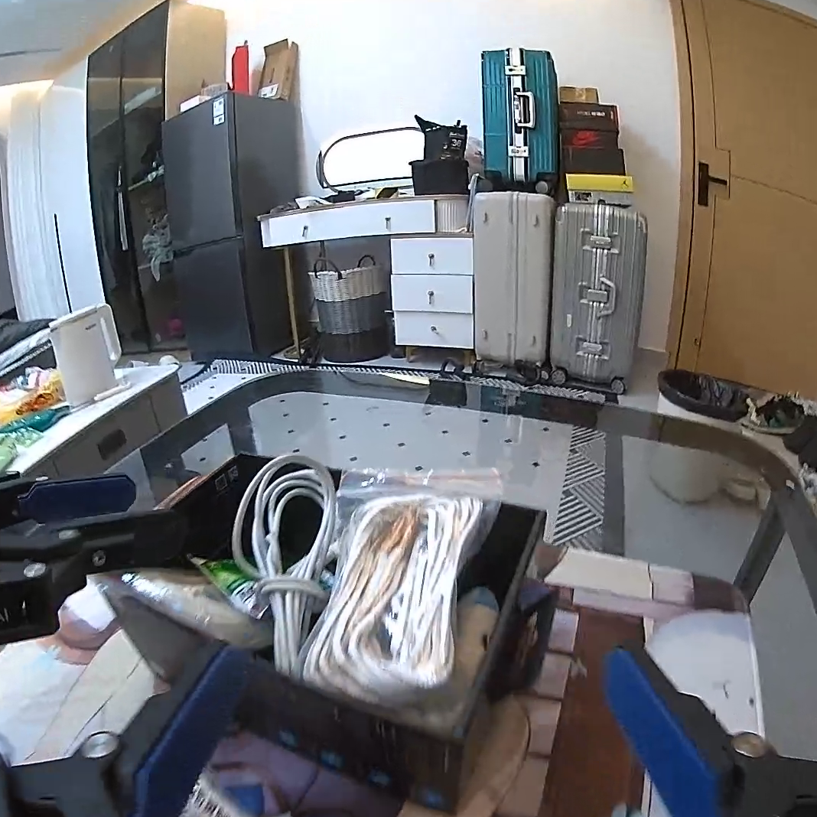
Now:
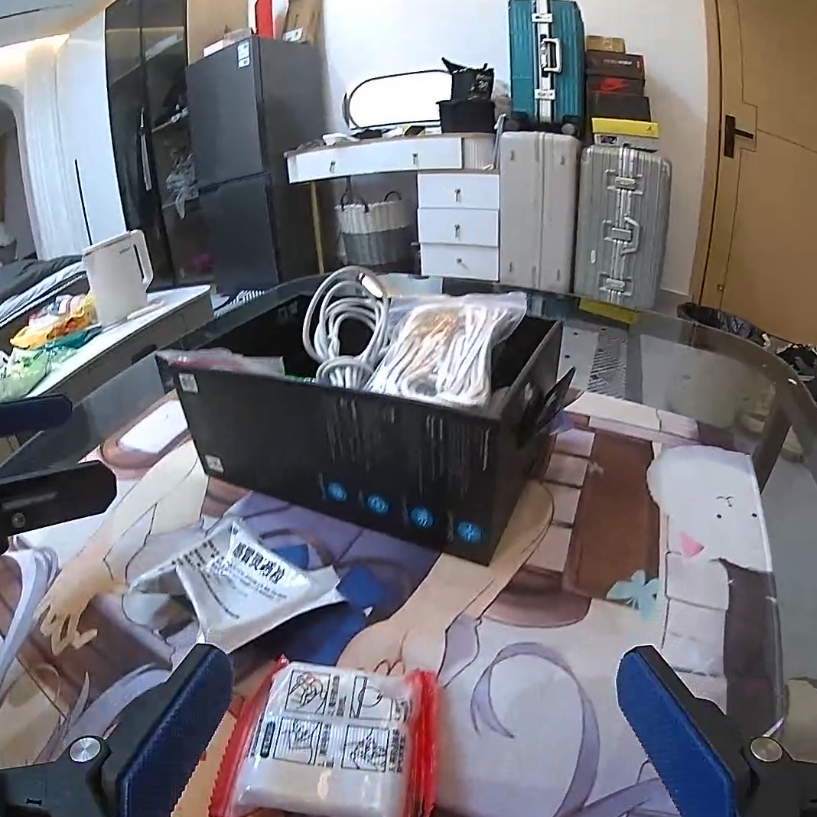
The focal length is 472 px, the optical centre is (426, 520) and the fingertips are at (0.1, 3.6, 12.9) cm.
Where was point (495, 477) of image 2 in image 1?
[461, 757]
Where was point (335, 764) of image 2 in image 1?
out of view
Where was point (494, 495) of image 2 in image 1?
[460, 767]
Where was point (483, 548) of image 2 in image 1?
[448, 805]
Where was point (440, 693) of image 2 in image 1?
out of view
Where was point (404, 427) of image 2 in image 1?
[347, 720]
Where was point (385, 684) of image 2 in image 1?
out of view
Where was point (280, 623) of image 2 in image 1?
out of view
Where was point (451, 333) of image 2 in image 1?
[411, 542]
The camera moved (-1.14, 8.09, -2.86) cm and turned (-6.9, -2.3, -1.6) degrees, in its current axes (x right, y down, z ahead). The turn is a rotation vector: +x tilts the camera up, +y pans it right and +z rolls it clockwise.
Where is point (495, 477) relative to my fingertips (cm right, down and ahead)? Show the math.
Same point in image 1: (461, 757)
Lens distortion: too large to triangulate
Estimated depth ≈ 17.5 cm
Right of the camera = (x − centre x) × depth ÷ focal length = (495 − 426) × 17.5 ÷ 472 = 2.6 cm
Down from the camera = (y − centre y) × depth ÷ focal length = (477 − 520) × 17.5 ÷ 472 = -1.6 cm
Offset = (right, down, depth) − fingertips = (2.6, -1.6, 17.5) − (0.1, 3.6, 12.9) = (2.5, -5.2, 4.6) cm
Between the fingers? no
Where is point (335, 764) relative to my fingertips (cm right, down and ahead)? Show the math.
Same point in image 1: out of view, so can't triangulate
Estimated depth ≈ 11.9 cm
Right of the camera ≈ -2.6 cm
Down from the camera ≈ 6.9 cm
Offset = (right, down, depth) − fingertips = (-2.6, 6.9, 11.9) − (0.1, 3.6, 12.9) = (-2.7, 3.3, -1.0) cm
Between the fingers? no
